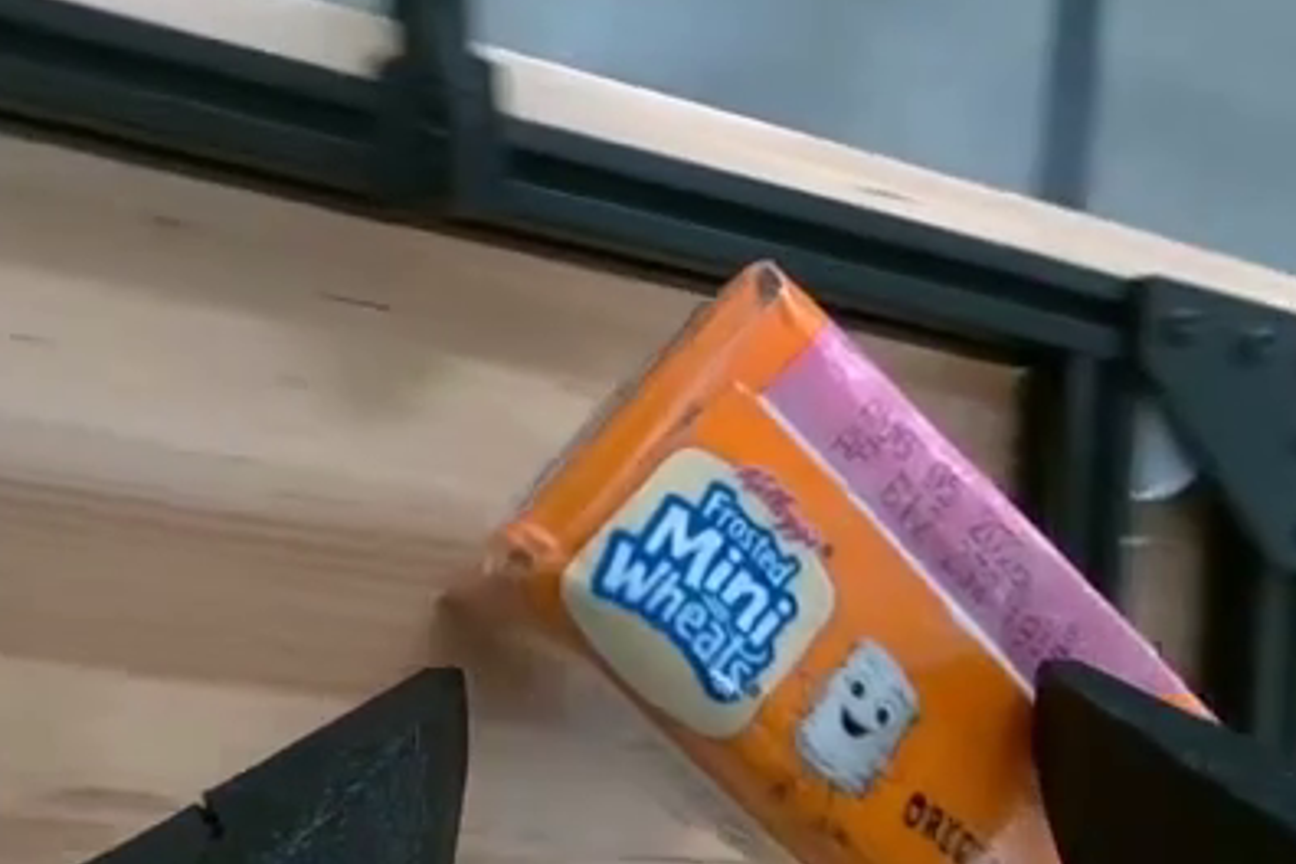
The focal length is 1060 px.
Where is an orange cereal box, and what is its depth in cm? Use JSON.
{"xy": [764, 551], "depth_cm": 9.8}
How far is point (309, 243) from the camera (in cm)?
20.9
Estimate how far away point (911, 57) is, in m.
1.265
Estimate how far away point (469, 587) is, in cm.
21.1
